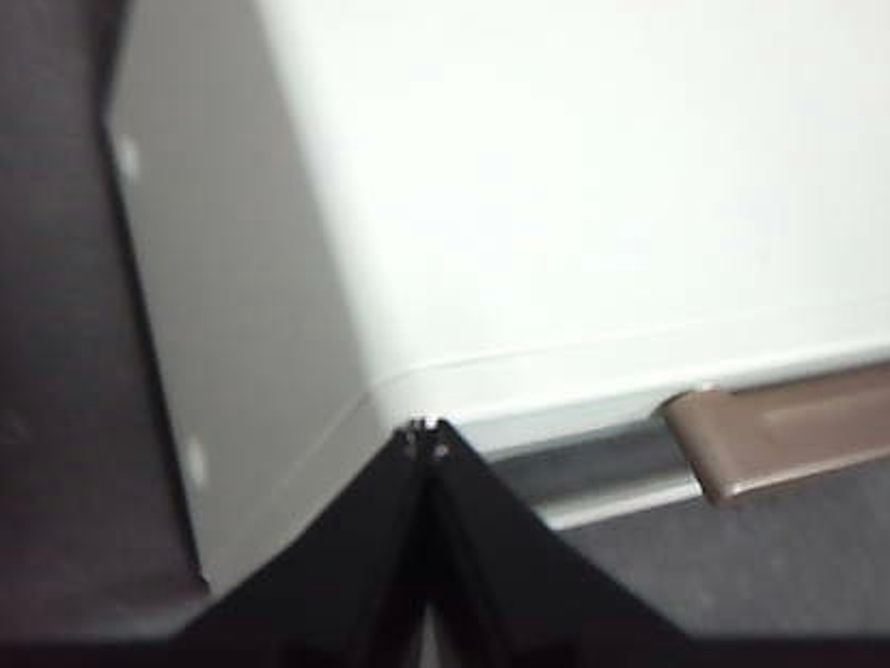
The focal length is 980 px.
Moving straight along its axis, the tool tip reaches the level of the handle at pixel <856, 421> after 12.5 cm.
The lateral offset of the handle at pixel <856, 421> from the gripper fingertips is 11.3 cm to the right.
